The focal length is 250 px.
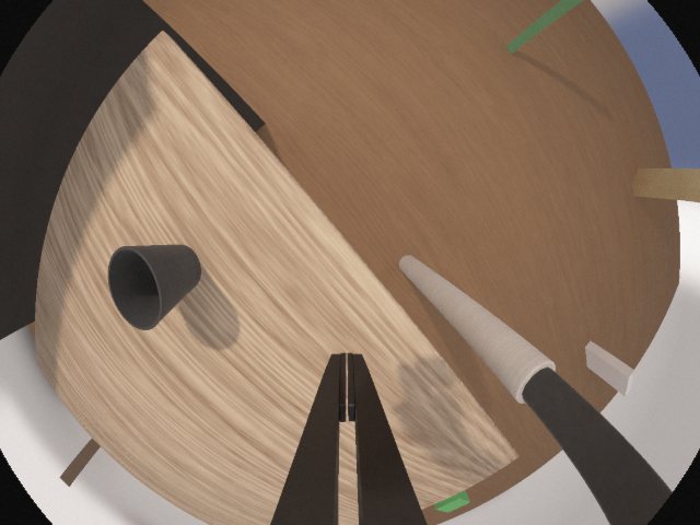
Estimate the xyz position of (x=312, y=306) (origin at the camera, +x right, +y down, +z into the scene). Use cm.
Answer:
(-4.2, 4.9, 26.8)

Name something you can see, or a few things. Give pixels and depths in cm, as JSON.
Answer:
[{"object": "cup", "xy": [141, 286], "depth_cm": 20.7}]

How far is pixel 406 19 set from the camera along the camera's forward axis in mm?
898

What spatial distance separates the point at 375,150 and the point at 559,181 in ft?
4.012

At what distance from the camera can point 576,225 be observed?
1.183 m

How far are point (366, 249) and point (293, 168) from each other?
52.4 centimetres

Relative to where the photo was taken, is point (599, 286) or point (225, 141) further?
point (599, 286)

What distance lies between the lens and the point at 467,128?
105.8 cm

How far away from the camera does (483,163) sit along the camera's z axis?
3.606ft

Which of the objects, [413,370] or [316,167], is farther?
[316,167]

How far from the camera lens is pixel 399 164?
3.600 ft

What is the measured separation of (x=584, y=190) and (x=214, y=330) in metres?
2.112

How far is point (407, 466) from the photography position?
34.5 cm

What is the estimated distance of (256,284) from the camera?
26.1cm

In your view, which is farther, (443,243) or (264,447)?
(443,243)

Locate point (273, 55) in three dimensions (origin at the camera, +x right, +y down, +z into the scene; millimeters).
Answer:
(-404, -1103, 941)

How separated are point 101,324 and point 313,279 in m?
0.417

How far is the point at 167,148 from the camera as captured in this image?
222 millimetres
